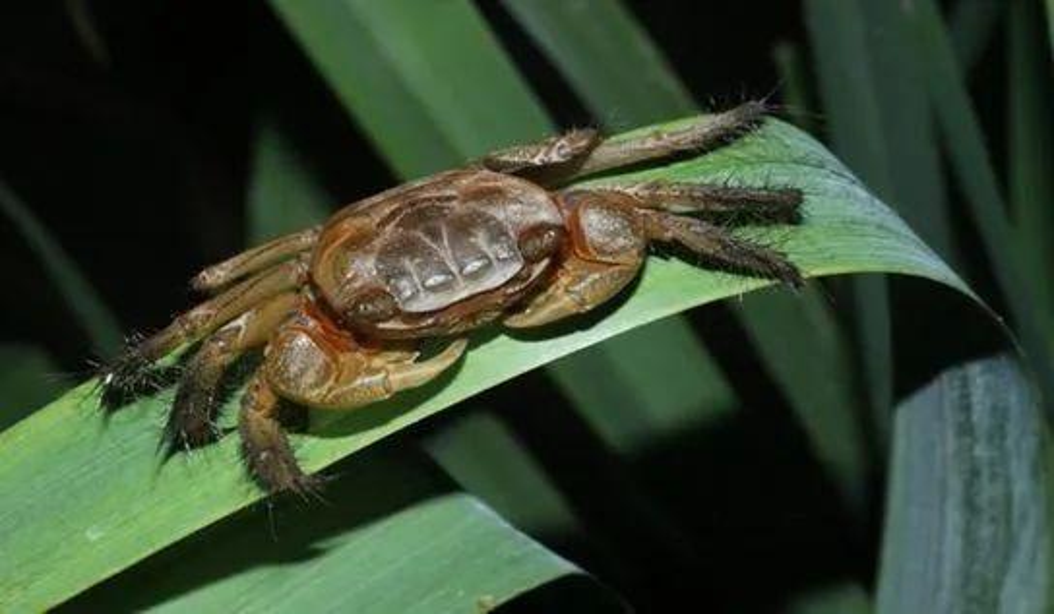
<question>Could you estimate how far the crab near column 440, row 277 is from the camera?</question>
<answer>19.7 cm, roughly.</answer>
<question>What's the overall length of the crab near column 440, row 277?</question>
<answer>Best guess, 6.0 cm.</answer>
